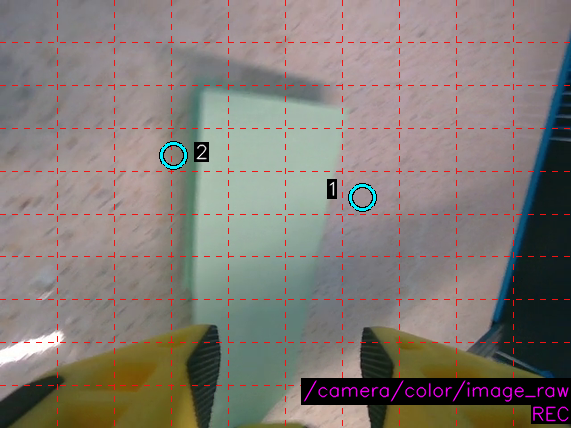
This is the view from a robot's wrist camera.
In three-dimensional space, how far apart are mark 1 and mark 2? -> Roughly 15.2 centimeters
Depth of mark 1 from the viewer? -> Roughly 26.3 centimeters
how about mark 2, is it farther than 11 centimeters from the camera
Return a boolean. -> True
